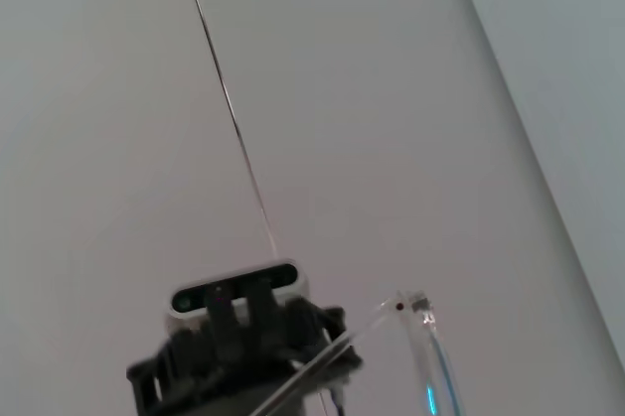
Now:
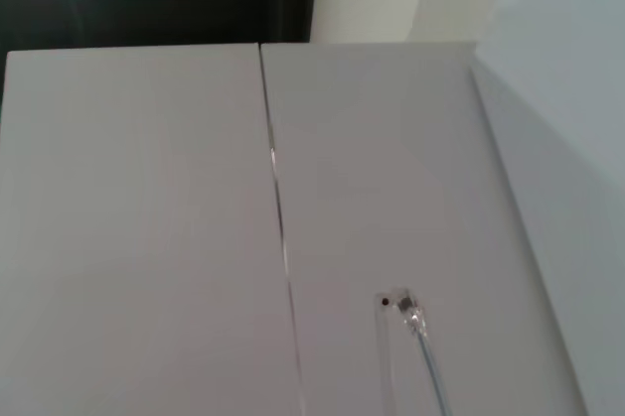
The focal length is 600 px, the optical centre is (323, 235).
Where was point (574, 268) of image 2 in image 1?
[513, 34]
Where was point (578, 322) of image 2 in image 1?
[521, 91]
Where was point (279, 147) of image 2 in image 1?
out of view
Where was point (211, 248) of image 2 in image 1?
[128, 79]
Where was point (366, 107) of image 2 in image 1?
out of view
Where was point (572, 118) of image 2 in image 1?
out of view
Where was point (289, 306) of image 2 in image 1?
[226, 128]
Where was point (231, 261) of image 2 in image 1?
[153, 90]
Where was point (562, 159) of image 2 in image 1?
out of view
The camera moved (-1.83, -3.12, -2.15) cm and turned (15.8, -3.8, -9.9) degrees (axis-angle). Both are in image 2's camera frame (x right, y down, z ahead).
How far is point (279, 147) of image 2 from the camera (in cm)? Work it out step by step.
Match in image 1: out of view, so can't triangulate
Depth by eye ≈ 87.6 cm
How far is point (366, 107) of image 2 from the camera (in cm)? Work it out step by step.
Match in image 1: out of view, so can't triangulate
Depth by eye ≈ 91.6 cm
